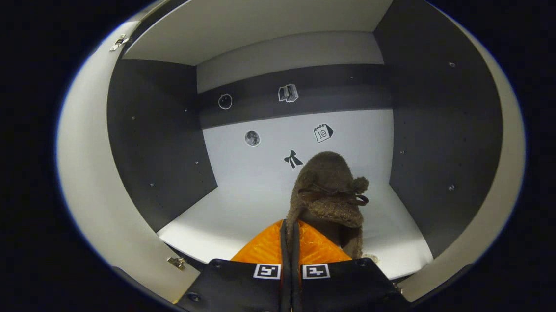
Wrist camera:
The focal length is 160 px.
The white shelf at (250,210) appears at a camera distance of 32.9cm.
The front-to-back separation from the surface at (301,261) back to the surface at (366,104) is 21.3cm.
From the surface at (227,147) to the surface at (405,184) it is 43.8cm.
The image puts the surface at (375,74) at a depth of 25.8cm.
